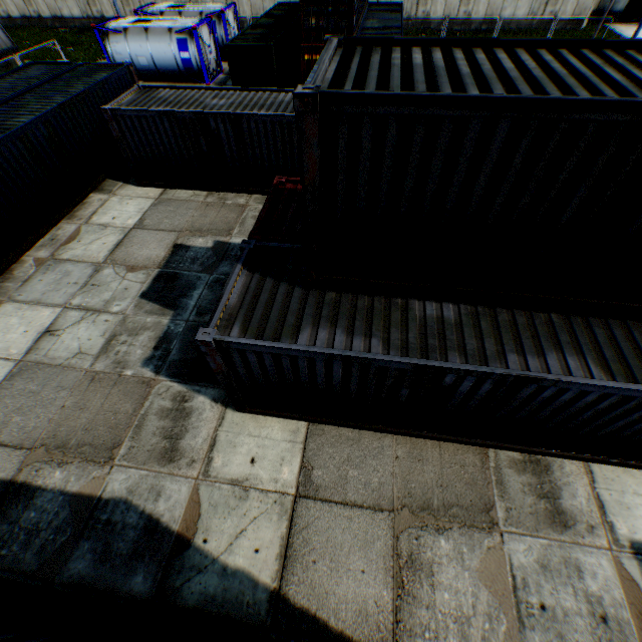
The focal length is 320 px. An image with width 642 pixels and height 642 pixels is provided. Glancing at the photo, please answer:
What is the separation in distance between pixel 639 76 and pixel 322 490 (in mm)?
7955

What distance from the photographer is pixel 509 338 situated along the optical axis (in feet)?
17.1

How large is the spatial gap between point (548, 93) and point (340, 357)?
163 inches

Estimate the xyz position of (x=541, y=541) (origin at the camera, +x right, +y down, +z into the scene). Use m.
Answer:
(4.06, 4.06, 5.93)

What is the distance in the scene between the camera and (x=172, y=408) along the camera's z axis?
7.67 meters

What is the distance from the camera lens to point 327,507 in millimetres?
6336

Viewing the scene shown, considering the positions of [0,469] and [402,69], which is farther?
[0,469]

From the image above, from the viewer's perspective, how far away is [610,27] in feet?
97.6

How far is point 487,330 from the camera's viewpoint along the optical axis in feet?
17.5

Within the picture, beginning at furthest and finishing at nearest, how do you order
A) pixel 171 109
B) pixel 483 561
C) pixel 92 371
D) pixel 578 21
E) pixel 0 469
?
pixel 578 21
pixel 171 109
pixel 92 371
pixel 0 469
pixel 483 561

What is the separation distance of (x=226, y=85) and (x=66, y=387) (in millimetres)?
22583

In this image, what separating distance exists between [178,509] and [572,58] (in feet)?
32.5

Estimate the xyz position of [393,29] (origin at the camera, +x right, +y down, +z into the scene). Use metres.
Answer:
(4.23, -16.96, 18.69)

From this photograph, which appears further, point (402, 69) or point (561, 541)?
point (561, 541)

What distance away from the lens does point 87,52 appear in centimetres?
2781

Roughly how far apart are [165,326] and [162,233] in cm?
459

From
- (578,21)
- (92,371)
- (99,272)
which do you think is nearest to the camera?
(92,371)

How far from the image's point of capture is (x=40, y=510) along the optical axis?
641 cm

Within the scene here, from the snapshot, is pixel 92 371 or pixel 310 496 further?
pixel 92 371

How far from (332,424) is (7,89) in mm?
19087

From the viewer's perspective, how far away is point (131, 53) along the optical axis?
69.8ft

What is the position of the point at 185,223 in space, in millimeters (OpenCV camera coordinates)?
(-5200, -3742, 12281)

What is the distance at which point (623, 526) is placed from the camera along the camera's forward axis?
6039mm
